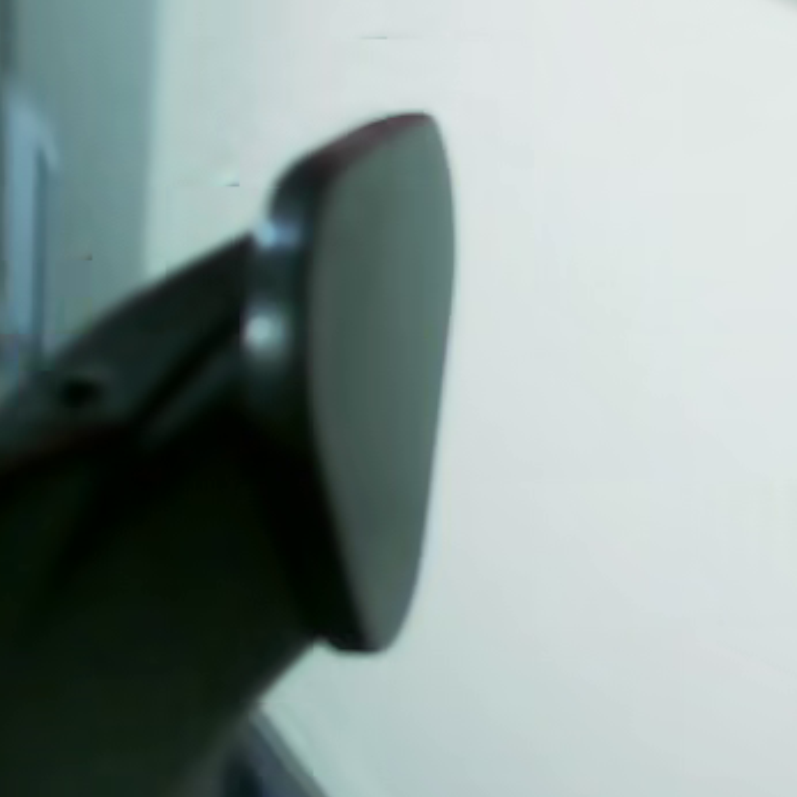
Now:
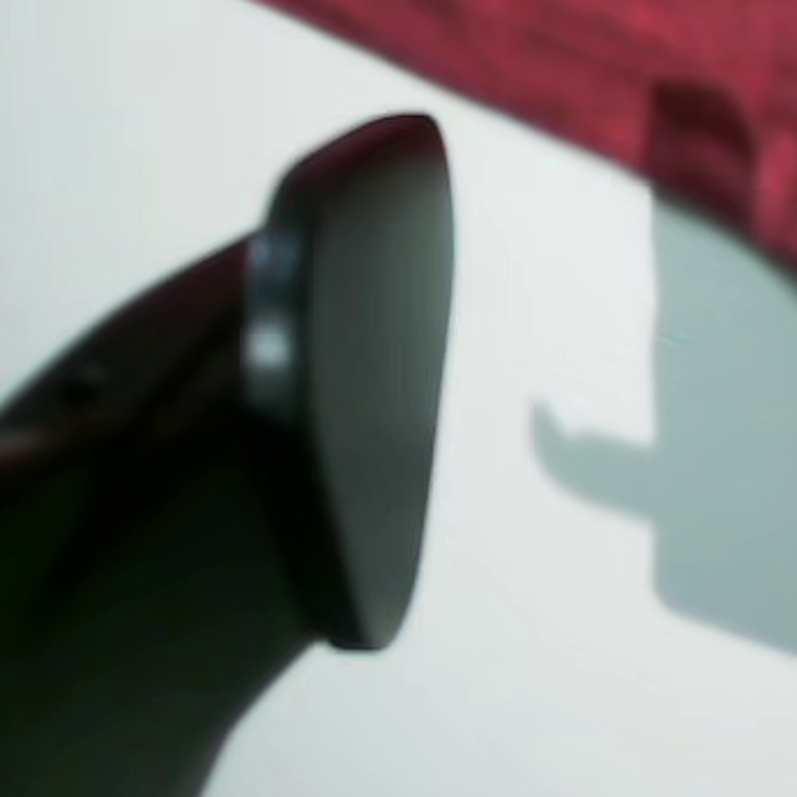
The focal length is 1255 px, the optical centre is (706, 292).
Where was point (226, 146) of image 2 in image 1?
[649, 69]
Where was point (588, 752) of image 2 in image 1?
out of view
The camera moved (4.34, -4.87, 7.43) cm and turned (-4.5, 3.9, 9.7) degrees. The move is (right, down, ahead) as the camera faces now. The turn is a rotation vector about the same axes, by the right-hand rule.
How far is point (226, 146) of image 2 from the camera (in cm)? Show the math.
In image 1: (649, 69)
Lens distortion: small
Corrected for the turn = (649, 69) rotated by (4.5, -3.9, -9.7) degrees = (515, -15)
Disparity in x = 515 - 226 = 289 px
Pixels from centre = 515 - 706 = -191 px
Depth = (focal length · move right - pixels from centre · move ahead) / disparity = (1255 · 4.34 - (-191) · 7.43) / 289 = (5446.7 - (-1419.13)) / 289 = 6865.83 / 289 = 23.8 cm
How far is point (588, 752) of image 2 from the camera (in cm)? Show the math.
In image 1: out of view, so can't triangulate
Estimated depth ≈ 23.1 cm
